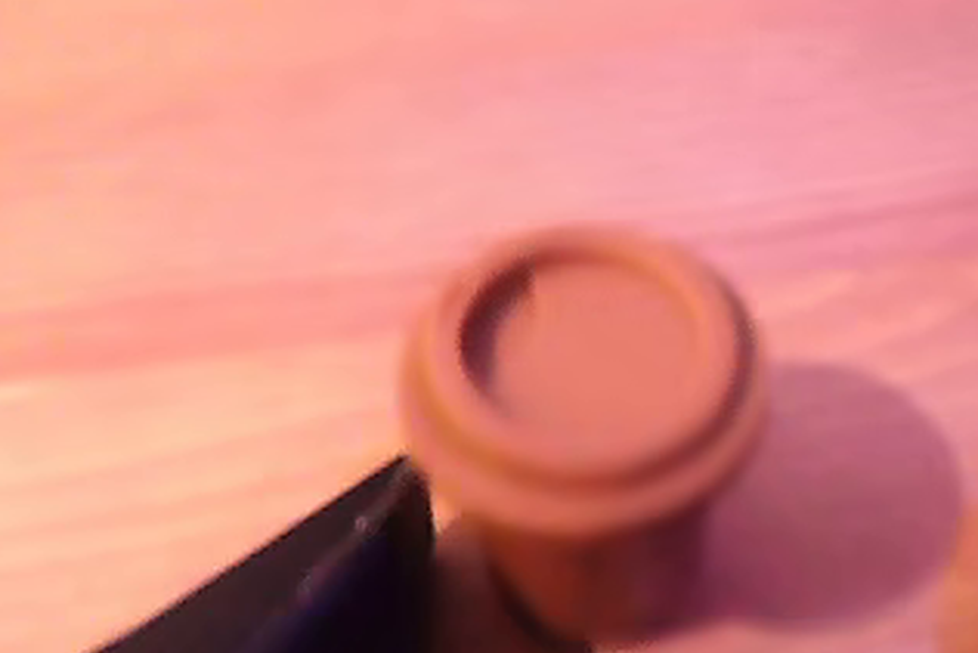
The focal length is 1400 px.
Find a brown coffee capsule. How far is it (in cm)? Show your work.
Position in the image: (586, 369)
Edges: (467, 516), (746, 315)
Size in the image = sqrt((746 - 467)^2 + (516 - 315)^2) = 344 px
Actual size: about 2.7 cm
Distance = focal length * actual size / size in the image = 1400 * 2.7 / 344 = 11.0 cm
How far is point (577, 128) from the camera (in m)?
0.181
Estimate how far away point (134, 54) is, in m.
0.193
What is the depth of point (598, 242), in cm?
11.8
